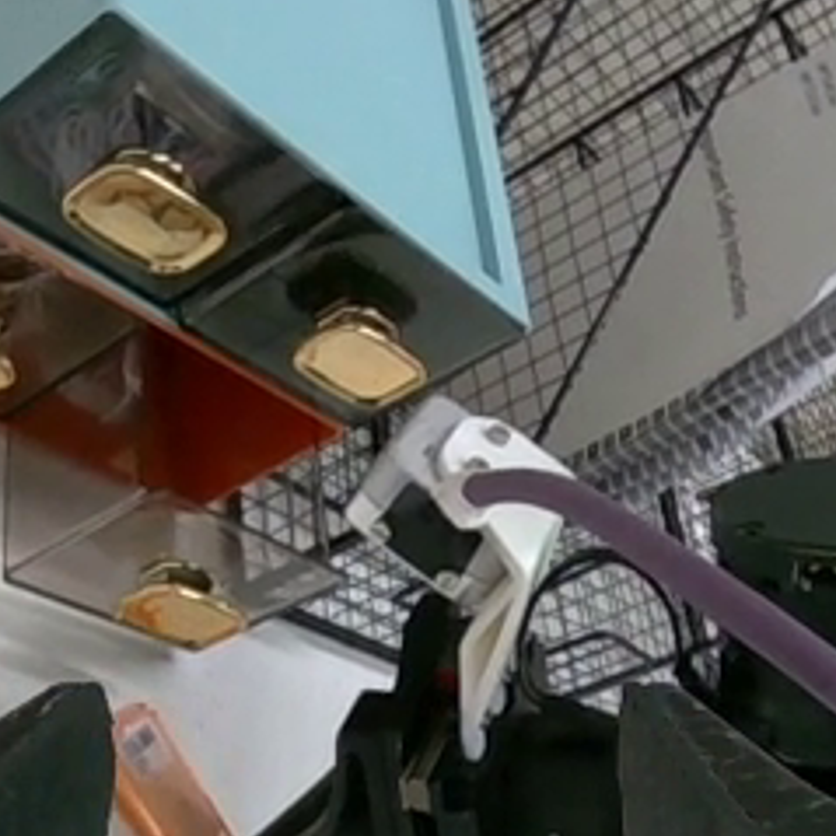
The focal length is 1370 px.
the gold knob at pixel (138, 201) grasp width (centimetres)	2.5
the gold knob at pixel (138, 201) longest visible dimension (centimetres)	3.6
